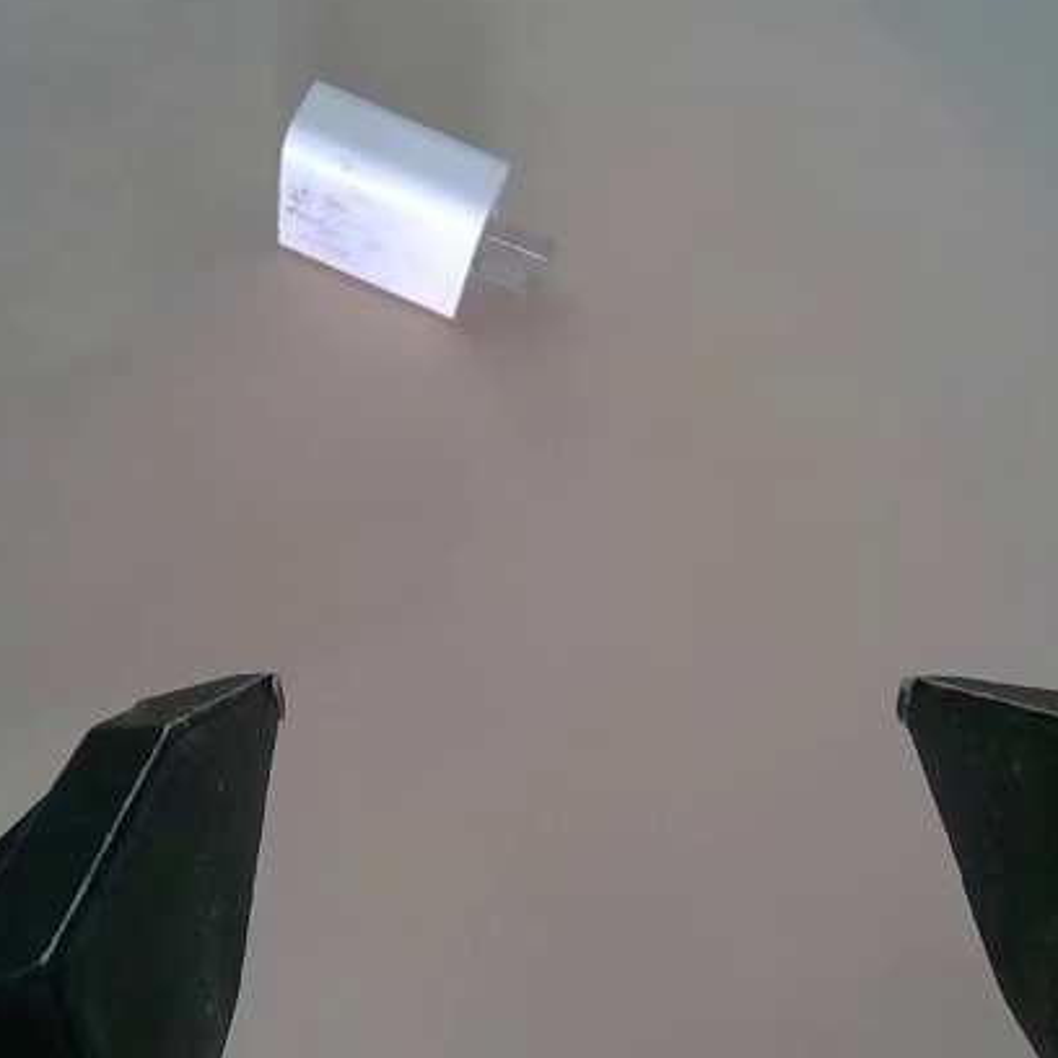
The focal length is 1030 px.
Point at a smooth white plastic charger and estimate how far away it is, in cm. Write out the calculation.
Location: (390, 200)
Edges: (378, 286), (443, 136)
Size in the image = √((443 − 378)² + (286 − 136)²) = 163 px
Real size ≈ 3.8 cm
Depth = focal length × real size ÷ size in the image = 1030 × 3.8 ÷ 163 = 24.0 cm
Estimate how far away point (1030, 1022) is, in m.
0.082
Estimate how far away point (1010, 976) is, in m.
0.085
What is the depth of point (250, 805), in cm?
9.5
